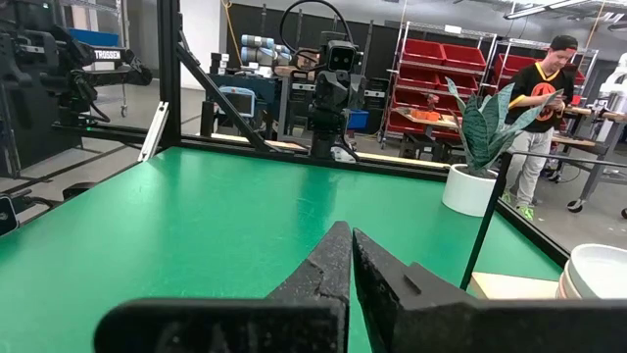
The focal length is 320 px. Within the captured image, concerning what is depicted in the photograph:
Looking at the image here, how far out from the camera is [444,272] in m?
0.410

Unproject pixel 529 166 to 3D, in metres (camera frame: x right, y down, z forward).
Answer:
(1.842, -0.097, 2.679)

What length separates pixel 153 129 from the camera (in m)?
0.692

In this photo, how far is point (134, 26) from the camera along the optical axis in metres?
2.764

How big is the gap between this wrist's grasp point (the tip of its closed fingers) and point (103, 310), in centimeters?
28.3

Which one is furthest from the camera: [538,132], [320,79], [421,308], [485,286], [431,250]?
[538,132]

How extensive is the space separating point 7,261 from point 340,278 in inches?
16.37

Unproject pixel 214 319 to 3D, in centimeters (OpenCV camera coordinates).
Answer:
(-1.1, 1.6, 3.6)

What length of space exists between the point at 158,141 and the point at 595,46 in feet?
15.820

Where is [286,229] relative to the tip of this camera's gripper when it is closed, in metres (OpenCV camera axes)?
(-0.050, 0.057, 0.349)

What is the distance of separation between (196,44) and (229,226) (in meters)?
3.634

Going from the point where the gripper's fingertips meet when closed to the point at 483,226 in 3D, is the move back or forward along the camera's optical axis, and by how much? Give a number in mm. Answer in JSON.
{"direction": "forward", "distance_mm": 213}

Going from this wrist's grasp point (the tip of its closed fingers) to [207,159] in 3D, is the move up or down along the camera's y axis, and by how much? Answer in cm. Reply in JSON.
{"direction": "up", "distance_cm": 5.9}

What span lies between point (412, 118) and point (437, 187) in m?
2.227

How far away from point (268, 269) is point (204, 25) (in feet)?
12.328

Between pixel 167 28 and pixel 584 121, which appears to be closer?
pixel 167 28

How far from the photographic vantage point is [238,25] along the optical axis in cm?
326.2

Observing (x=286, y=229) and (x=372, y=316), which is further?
(x=286, y=229)

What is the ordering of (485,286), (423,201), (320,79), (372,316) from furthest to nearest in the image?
(423,201)
(320,79)
(485,286)
(372,316)

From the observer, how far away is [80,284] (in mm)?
307

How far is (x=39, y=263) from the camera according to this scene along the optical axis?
32.6 centimetres

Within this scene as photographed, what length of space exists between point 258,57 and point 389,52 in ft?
4.728

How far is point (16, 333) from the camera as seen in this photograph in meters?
0.251

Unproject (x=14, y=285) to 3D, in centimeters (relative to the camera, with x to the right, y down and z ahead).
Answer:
(-28.2, 10.2, 29.4)

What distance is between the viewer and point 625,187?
3.555m

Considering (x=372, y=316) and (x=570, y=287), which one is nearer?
(x=372, y=316)

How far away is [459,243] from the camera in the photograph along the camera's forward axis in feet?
1.592
